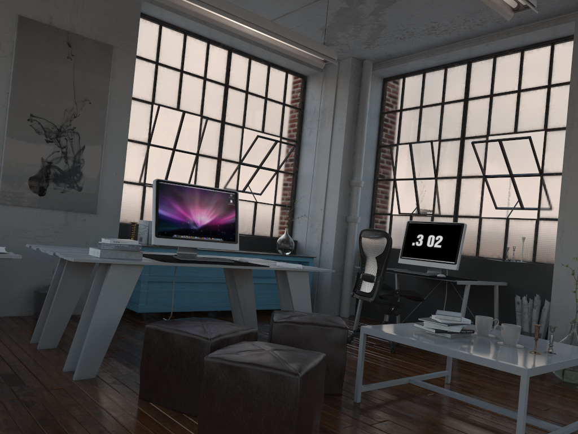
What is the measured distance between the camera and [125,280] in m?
3.03

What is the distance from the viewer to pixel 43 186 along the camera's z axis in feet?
14.9

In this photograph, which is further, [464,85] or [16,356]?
[464,85]

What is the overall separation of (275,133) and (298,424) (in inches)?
200

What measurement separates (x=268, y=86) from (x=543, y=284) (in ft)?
13.1

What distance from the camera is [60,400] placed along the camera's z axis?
251cm

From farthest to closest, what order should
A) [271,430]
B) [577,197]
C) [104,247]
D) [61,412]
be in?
[577,197]
[104,247]
[61,412]
[271,430]

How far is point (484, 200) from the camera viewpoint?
109ft

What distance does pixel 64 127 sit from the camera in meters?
4.62

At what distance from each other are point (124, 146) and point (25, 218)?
115 centimetres

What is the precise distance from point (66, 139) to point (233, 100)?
2221 millimetres

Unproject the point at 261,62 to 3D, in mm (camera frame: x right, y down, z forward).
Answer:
(-359, -2160, 6422)

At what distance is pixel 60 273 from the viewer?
3.67m

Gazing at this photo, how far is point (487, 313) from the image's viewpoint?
17.0 feet

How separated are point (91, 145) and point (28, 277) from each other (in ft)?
4.40

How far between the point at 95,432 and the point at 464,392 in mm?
2357

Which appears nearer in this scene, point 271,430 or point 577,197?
point 271,430

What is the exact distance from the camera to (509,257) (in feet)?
17.2

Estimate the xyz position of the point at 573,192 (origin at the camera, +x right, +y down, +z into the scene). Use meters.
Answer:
(2.57, -0.34, 4.52)

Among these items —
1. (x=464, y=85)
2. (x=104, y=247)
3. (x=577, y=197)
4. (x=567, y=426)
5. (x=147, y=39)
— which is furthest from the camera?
(x=464, y=85)

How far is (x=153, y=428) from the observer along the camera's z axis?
7.48 feet

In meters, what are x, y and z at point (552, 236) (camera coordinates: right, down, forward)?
(2.60, 0.05, 4.93)

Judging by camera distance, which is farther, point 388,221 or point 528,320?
point 388,221
